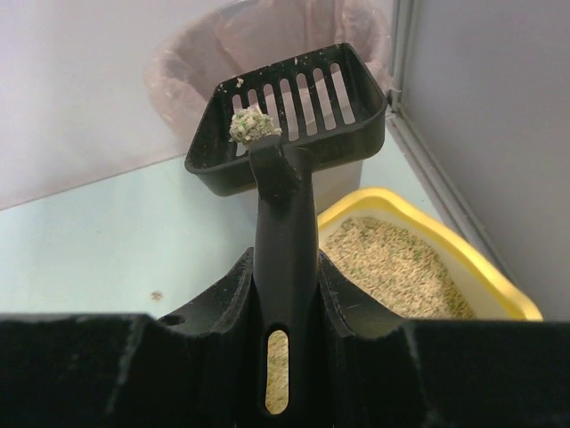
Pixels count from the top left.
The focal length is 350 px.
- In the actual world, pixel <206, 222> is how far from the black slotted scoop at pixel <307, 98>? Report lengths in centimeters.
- 41.4 cm
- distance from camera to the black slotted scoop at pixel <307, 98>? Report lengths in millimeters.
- 212 mm
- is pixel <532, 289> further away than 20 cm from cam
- Yes
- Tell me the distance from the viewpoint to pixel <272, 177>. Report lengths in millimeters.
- 122 mm
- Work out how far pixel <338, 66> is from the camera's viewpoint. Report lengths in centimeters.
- 21.2 cm
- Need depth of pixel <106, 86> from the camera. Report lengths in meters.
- 0.555 m
